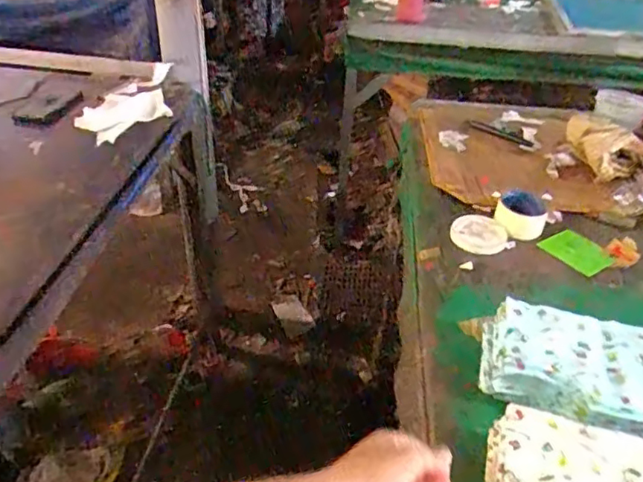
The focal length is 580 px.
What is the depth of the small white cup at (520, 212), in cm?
99.2
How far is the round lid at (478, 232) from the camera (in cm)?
98.9
